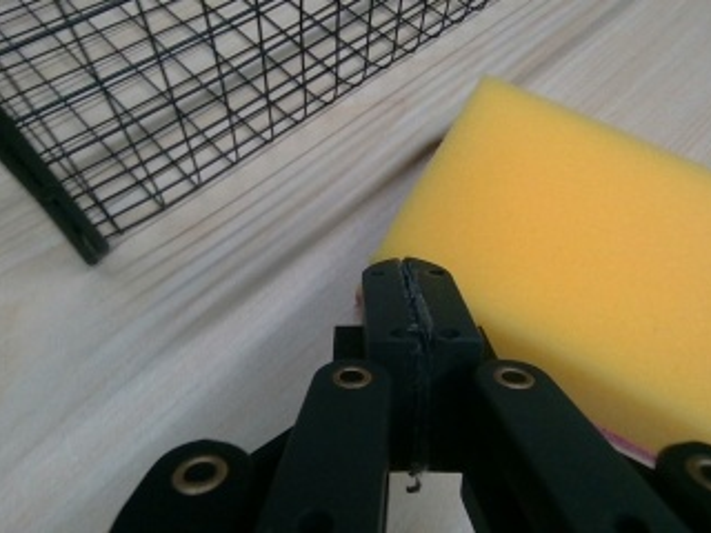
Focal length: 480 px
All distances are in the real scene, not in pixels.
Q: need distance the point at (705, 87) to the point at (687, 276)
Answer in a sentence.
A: The Euclidean distance from the point at (705, 87) to the point at (687, 276) measures 111 millimeters.
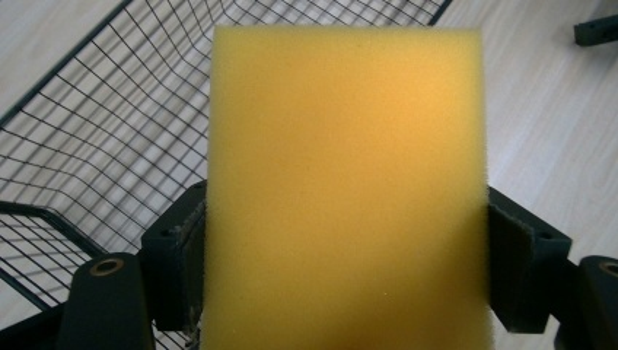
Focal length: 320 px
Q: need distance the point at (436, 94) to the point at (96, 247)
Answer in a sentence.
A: The Euclidean distance from the point at (436, 94) to the point at (96, 247) measures 237 millimeters.
